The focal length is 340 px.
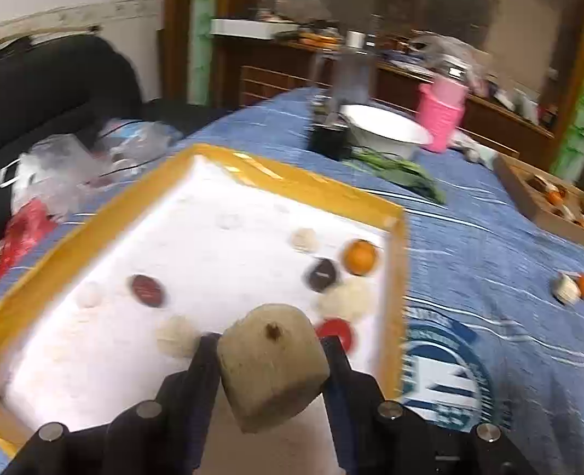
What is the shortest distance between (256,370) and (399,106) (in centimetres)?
101.4

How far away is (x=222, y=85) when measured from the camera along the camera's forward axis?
1171mm

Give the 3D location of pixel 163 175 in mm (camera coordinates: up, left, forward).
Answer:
(60, 120, 298)

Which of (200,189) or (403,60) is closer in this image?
(200,189)

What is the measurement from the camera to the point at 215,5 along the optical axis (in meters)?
0.98

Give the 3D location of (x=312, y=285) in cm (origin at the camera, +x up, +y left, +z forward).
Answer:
(-3.7, -1.6, 26.1)

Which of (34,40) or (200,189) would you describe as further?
(34,40)

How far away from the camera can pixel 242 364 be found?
9.0 cm

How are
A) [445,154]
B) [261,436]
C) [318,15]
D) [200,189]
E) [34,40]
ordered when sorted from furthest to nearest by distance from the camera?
1. [318,15]
2. [34,40]
3. [445,154]
4. [200,189]
5. [261,436]

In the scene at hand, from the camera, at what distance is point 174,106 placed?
115.4cm

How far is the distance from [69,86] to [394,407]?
3.687 feet

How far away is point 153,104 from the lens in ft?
3.77

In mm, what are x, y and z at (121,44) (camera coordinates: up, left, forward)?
(842, 707, 1133)

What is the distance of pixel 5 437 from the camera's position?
0.326 feet

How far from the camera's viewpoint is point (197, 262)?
26.2 cm

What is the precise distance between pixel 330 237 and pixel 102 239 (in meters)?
0.20

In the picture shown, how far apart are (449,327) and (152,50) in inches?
63.79

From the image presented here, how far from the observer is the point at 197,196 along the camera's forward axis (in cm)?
33.2

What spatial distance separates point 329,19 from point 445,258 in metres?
1.10

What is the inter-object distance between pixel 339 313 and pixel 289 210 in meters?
0.15

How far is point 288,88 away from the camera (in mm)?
1055

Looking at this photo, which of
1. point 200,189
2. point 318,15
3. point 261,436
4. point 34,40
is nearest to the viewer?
point 261,436

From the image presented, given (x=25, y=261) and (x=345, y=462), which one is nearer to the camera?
(x=345, y=462)
